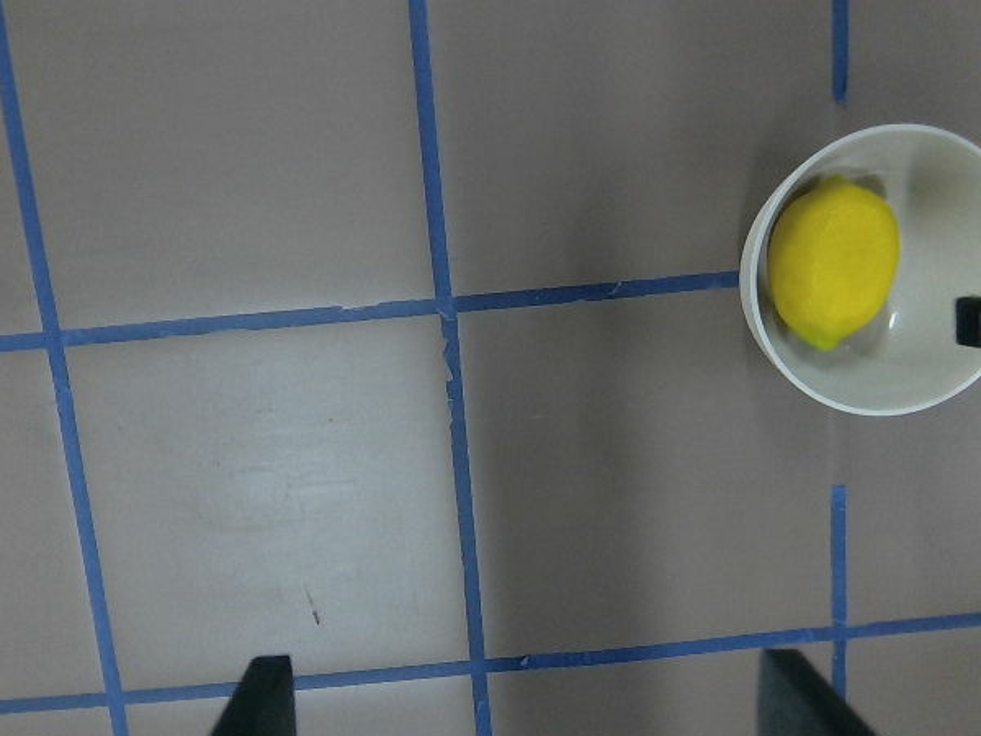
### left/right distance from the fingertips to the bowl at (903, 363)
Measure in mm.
245 mm to the right

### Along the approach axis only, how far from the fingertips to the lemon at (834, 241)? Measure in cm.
26.0 cm

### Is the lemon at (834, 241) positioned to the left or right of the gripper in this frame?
Right

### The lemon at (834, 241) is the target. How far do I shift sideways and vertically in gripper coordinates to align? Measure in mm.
184 mm to the right, 111 mm up

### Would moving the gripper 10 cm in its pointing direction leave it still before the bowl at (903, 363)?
Yep

